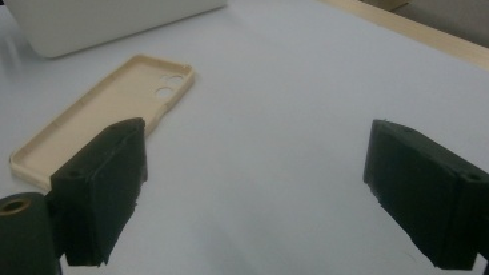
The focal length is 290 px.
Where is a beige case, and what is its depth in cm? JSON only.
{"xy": [141, 90], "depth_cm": 29.2}
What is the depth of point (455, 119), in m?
0.254
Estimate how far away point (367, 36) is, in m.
0.362
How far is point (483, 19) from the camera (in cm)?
183.3
